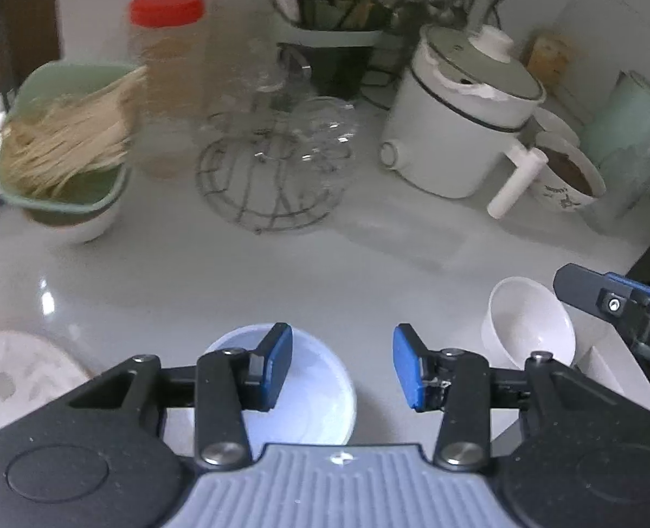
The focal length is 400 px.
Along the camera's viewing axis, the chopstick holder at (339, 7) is 44.8cm out.
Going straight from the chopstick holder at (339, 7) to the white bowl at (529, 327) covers 45.7cm.
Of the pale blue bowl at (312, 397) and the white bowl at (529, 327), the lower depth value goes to the pale blue bowl.
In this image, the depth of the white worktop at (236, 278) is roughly 38.2cm.
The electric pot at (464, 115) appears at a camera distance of 41.5cm.
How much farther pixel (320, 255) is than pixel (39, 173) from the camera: 14.4cm.
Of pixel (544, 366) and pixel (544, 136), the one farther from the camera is pixel (544, 136).
